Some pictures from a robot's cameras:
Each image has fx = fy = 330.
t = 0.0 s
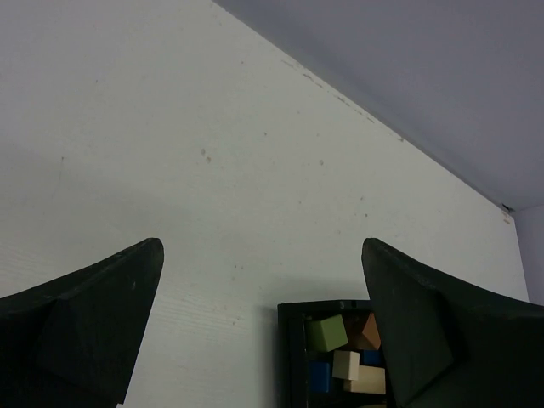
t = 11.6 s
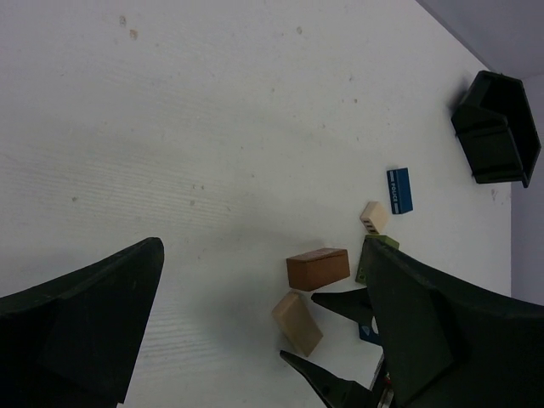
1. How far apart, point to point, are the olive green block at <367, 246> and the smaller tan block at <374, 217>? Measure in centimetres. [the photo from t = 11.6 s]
Roughly 28.6 cm in a straight line.
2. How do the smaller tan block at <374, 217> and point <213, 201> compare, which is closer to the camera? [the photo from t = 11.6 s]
Point <213, 201> is in front.
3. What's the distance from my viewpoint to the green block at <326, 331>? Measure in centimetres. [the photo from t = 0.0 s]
Depth: 33.0 cm.
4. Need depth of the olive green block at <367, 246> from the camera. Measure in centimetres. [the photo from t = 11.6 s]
Close to 13.1 cm.
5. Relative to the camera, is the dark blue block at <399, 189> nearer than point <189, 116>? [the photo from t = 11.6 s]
No.
